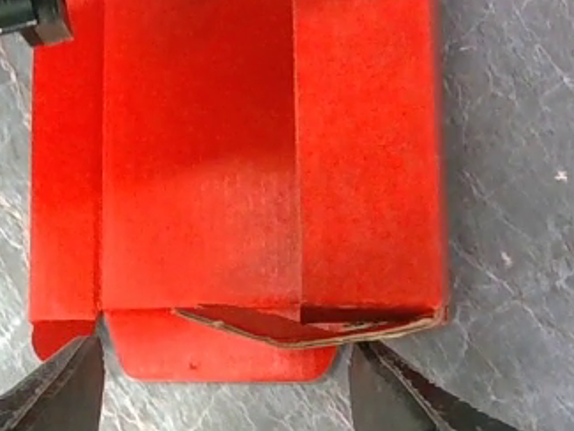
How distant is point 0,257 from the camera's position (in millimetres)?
225

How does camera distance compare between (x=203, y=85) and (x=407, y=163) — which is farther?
(x=203, y=85)

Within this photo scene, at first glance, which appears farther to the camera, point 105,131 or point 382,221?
point 105,131

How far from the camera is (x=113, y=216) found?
0.672 feet

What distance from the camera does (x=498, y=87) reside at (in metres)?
0.198

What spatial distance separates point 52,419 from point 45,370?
19 millimetres

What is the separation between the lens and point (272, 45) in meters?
0.205

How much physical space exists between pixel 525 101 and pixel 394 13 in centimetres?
8.7

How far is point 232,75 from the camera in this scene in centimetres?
20.6

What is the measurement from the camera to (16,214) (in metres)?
0.226

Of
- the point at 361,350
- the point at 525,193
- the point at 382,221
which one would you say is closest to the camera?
the point at 382,221

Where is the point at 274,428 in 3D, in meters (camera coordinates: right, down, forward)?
(-0.004, 0.062, 0.197)

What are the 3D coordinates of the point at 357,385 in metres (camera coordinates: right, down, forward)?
(0.014, 0.035, 0.140)

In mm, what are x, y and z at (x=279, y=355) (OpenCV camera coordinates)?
(-2, 40, 193)

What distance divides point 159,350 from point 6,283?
0.063 meters

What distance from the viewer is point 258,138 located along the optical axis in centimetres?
20.1

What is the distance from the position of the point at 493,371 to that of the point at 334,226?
0.091 metres

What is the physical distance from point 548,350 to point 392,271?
8.9 centimetres

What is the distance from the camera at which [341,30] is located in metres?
0.122

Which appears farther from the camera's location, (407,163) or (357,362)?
(357,362)

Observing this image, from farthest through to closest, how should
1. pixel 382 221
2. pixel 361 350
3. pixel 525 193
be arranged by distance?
pixel 525 193
pixel 361 350
pixel 382 221

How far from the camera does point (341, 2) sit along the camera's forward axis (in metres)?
0.123
